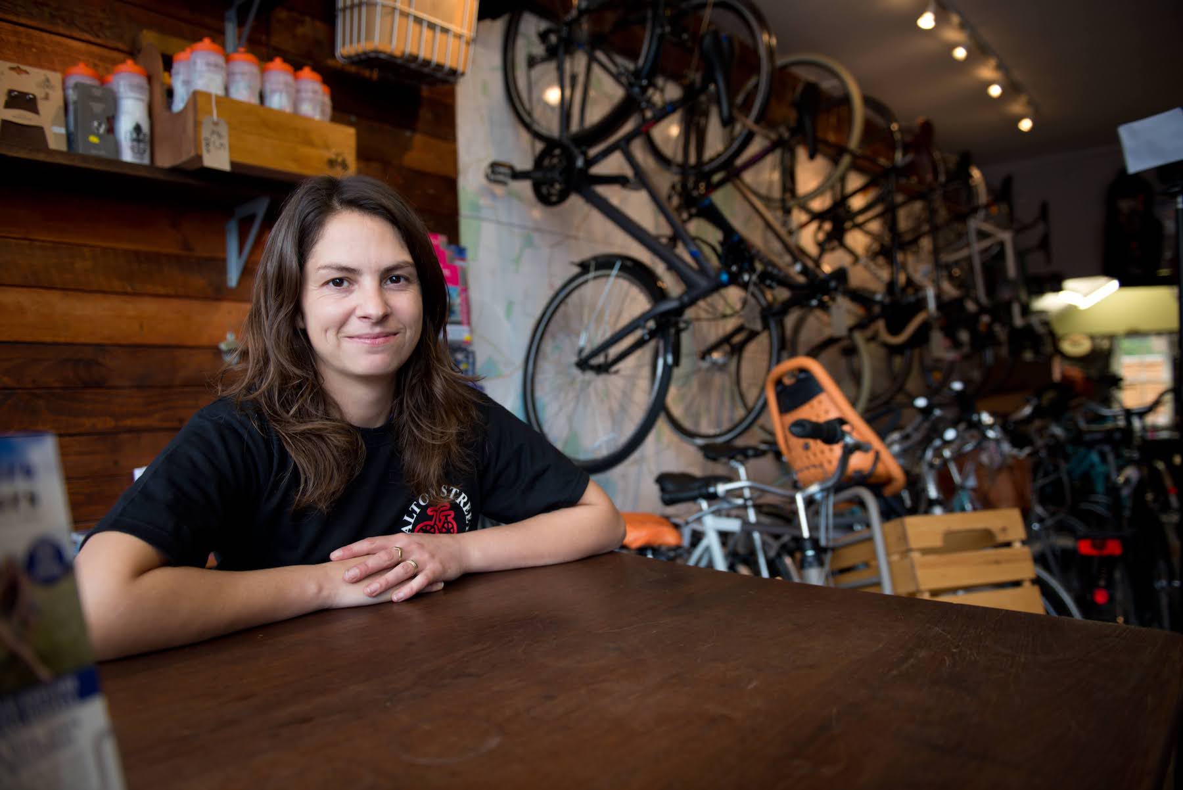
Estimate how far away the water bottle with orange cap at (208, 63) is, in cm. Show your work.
Edges: (208, 37), (207, 92)
True size ≈ 12.4 cm
Size in pixels = sqrt((208 - 207)^2 + (92 - 37)^2) = 55 px
Focal length ≈ 780 px
Depth = focal length * true size / size in pixels = 780 * 12.4 / 55 = 175.9 cm
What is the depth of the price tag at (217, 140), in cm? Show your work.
Edges: (216, 116), (215, 170)
True size ≈ 11.4 cm
Size in pixels = sqrt((216 - 215)^2 + (170 - 116)^2) = 54 px
Depth = focal length * true size / size in pixels = 780 * 11.4 / 54 = 164.7 cm
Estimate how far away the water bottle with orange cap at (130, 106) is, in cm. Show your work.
Edges: (127, 59), (134, 163)
True size ≈ 22.8 cm
Size in pixels = sqrt((134 - 127)^2 + (163 - 59)^2) = 104 px
Depth = focal length * true size / size in pixels = 780 * 22.8 / 104 = 171.0 cm
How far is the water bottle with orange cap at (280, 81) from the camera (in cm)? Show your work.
Edges: (278, 57), (278, 110)
True size ≈ 13.0 cm
Size in pixels = 110 - 57 = 53 px
Depth = focal length * true size / size in pixels = 780 * 13.0 / 53 = 191.3 cm
